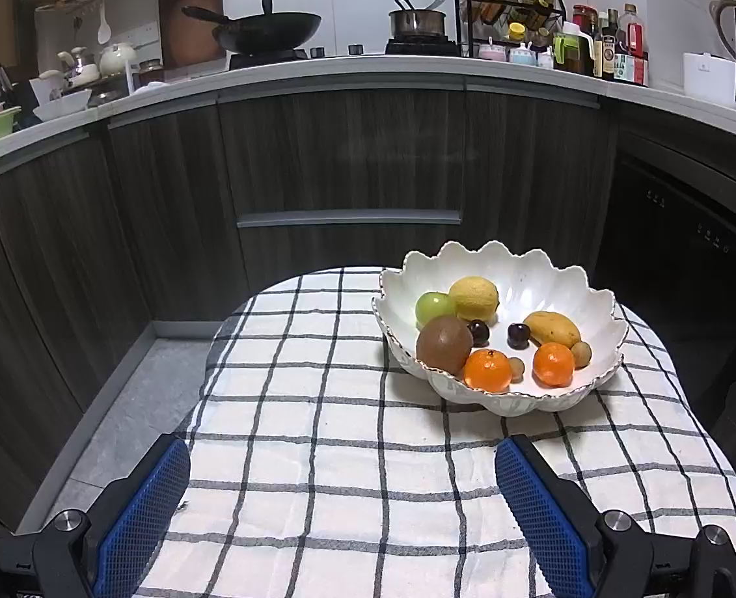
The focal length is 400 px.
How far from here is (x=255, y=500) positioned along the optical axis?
28.8cm

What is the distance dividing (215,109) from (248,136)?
4.43 inches

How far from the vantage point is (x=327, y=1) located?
114.9 cm

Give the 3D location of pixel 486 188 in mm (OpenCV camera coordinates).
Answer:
(298, -279, 953)

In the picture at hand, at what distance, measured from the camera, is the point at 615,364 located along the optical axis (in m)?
0.32

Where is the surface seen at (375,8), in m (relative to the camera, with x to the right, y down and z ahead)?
(0.046, -1.043, 1.163)

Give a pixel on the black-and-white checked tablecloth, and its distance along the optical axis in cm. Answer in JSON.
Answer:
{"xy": [347, 510], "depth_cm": 28.4}

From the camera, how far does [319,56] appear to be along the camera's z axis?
2.929 ft

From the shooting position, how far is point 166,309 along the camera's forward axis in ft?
3.91

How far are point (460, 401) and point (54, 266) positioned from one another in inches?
37.47

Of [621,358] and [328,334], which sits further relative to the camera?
[328,334]

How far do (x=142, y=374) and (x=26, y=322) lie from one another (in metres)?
0.50

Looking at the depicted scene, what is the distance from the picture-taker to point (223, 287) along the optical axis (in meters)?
1.14

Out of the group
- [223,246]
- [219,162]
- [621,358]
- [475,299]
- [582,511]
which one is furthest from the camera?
[223,246]

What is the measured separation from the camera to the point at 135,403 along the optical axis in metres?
1.00

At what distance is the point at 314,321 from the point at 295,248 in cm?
59.2

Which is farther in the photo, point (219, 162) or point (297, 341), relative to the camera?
point (219, 162)

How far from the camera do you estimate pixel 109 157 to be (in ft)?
3.00
